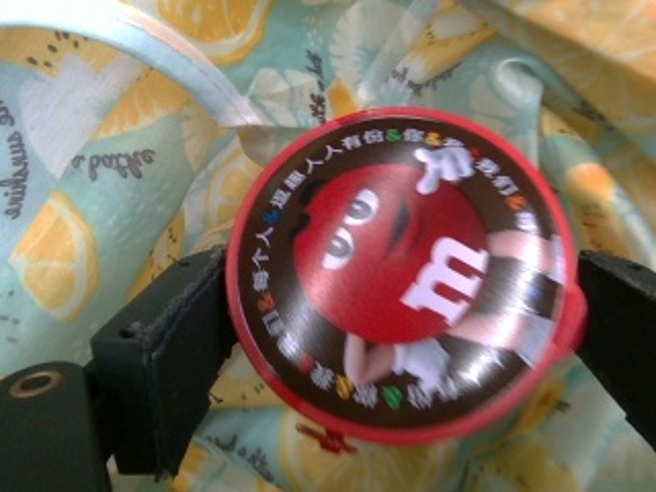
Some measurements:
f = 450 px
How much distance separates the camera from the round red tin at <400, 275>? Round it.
The camera is 8 centimetres from the round red tin at <400, 275>.
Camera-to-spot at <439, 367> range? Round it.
Roughly 7 centimetres from the viewpoint.
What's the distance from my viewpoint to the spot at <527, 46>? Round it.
Its depth is about 12 centimetres.
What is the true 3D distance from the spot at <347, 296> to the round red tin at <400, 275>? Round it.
Somewhere around 1 centimetre.
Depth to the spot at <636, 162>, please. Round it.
Approximately 13 centimetres.
